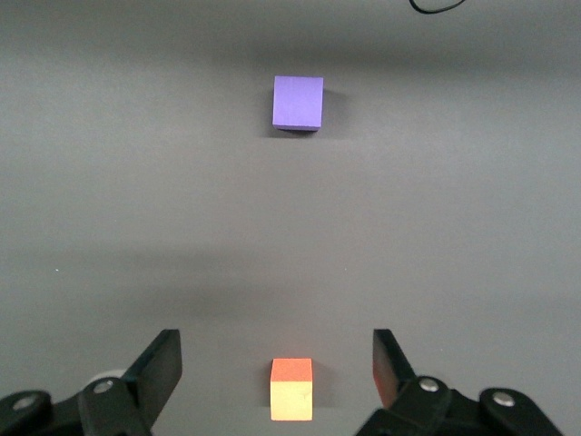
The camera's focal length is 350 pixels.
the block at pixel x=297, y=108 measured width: 6 centimeters.
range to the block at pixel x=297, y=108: 44 centimeters.
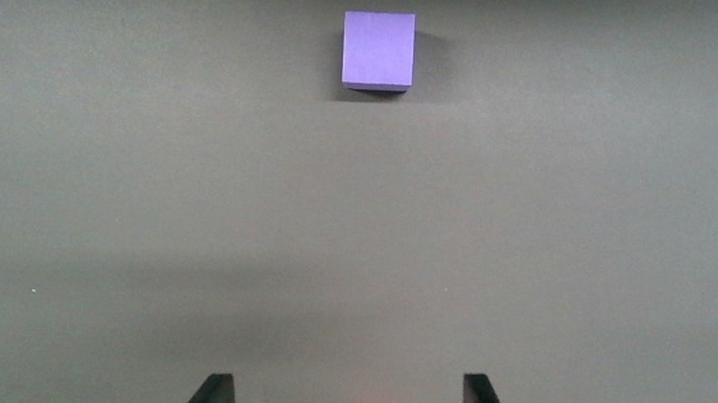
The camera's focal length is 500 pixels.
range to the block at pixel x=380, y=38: 43 centimeters.
